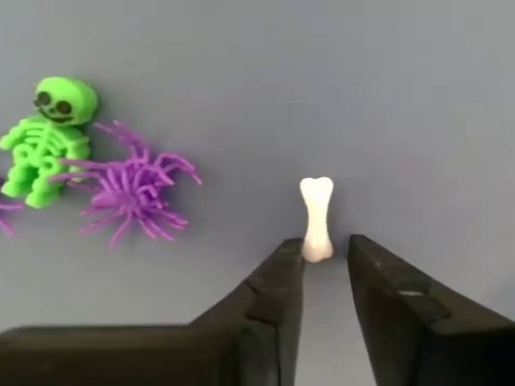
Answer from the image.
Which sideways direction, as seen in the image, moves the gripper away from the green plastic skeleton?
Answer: Right
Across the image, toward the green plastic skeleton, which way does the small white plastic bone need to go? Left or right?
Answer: Left
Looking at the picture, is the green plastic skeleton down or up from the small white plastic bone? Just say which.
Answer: Up
